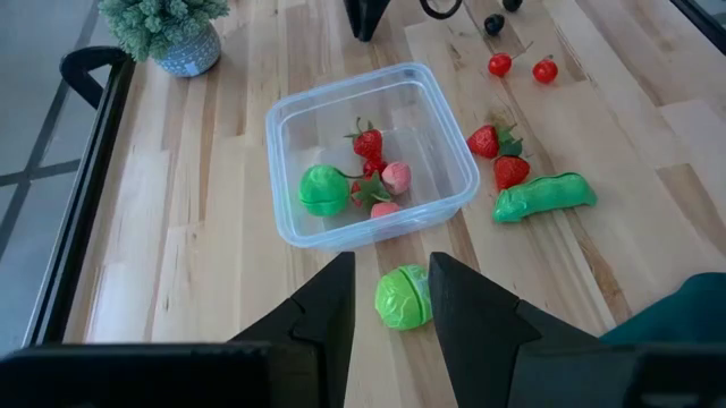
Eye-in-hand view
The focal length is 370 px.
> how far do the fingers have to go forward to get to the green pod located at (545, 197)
21.0 cm
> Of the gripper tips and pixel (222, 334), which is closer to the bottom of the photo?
pixel (222, 334)
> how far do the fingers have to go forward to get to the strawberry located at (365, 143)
27.3 cm
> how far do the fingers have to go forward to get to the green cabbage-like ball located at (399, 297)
15.3 cm
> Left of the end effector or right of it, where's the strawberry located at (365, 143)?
left
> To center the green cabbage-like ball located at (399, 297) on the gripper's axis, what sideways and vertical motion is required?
1.6 cm right / 11.1 cm down
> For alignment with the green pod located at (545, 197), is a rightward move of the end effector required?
yes
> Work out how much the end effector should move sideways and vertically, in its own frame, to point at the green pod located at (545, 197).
14.7 cm right / 4.6 cm down
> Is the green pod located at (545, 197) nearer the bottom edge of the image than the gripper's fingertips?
no
